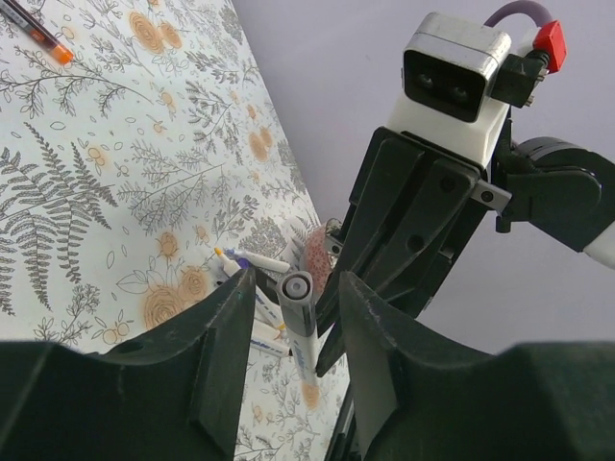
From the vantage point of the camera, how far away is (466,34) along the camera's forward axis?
16.5 cm

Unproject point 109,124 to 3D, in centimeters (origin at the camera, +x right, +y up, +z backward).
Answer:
(-14.2, 8.1, -27.8)

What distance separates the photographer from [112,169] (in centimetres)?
26.9

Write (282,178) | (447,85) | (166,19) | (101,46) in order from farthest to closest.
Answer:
(282,178), (166,19), (101,46), (447,85)

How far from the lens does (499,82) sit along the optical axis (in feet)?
0.550

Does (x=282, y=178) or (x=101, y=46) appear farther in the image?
(x=282, y=178)

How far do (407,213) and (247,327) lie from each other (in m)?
0.106

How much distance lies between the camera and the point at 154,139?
1.042 feet

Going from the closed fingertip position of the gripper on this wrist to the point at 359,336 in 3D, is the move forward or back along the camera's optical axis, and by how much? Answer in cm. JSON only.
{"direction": "back", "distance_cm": 5.3}

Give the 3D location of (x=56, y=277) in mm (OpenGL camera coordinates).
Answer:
(-137, -24, -210)

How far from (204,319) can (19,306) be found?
15.4 centimetres

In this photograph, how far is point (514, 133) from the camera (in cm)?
53.0

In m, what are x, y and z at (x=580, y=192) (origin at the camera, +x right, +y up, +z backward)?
(0.174, 0.026, -0.230)

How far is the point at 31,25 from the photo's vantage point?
0.238 meters

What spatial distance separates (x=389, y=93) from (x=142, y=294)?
0.470m

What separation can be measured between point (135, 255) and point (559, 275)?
0.589 metres

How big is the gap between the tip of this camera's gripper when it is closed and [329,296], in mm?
46

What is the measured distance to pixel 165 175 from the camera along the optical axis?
1.039 feet

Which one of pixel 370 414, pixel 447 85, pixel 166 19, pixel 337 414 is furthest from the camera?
pixel 337 414

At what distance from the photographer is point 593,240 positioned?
0.248 metres

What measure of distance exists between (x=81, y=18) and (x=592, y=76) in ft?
1.916

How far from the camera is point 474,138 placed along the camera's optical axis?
18.7 centimetres

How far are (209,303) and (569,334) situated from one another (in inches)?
26.15

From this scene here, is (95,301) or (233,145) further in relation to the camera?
(233,145)

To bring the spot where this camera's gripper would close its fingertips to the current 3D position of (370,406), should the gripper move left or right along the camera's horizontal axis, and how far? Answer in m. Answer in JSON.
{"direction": "right", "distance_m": 0.017}

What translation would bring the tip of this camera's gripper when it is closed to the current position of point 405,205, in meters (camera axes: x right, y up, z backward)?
(0.056, 0.033, -0.046)

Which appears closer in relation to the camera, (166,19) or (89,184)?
(89,184)
